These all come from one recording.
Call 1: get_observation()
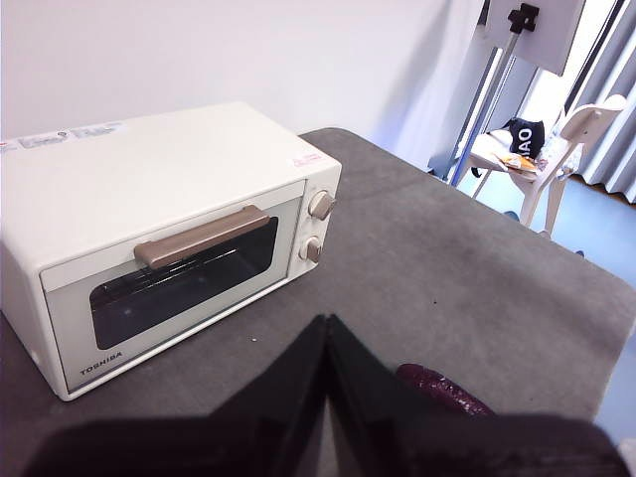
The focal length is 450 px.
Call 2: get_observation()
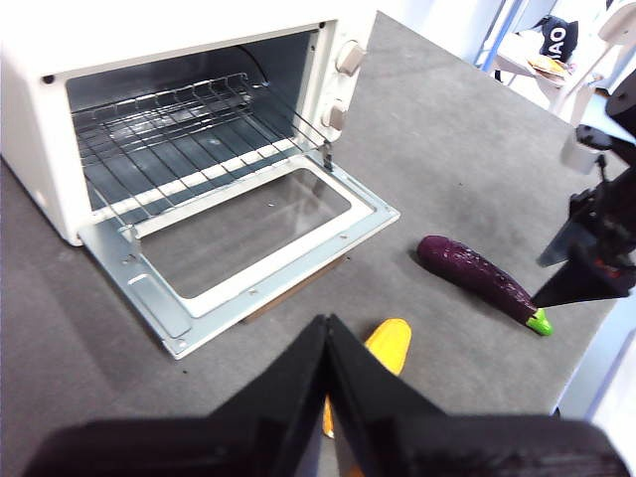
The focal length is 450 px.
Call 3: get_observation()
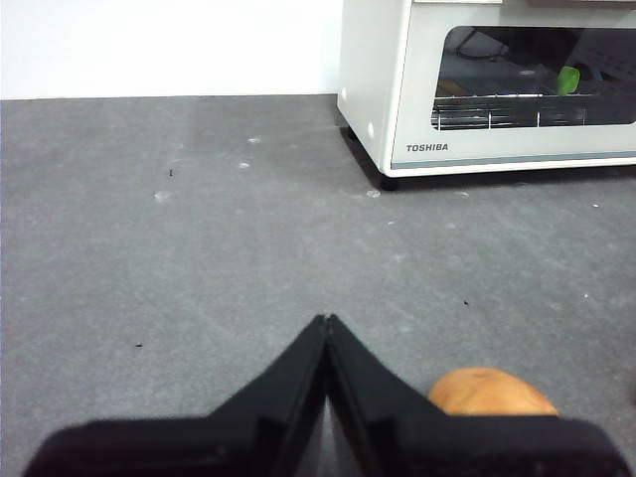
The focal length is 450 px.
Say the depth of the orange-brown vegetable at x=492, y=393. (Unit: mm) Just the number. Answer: 186
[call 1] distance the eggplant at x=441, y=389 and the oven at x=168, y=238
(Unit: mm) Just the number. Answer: 350
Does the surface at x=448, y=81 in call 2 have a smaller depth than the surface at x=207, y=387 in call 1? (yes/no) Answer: No.
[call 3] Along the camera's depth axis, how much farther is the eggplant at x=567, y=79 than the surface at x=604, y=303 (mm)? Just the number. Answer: 88
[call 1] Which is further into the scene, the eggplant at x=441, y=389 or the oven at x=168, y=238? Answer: eggplant
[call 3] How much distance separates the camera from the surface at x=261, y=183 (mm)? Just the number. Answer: 468
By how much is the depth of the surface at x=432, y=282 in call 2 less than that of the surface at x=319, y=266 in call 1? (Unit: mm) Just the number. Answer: 196
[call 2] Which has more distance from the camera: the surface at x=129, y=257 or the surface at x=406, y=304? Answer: surface at x=406, y=304
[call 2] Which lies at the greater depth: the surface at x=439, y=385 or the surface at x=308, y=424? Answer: surface at x=439, y=385
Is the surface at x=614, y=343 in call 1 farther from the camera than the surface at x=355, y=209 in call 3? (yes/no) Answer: Yes.
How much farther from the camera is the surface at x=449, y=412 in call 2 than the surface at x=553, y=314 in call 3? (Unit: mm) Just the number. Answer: 100
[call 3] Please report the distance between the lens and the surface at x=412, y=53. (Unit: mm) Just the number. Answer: 371
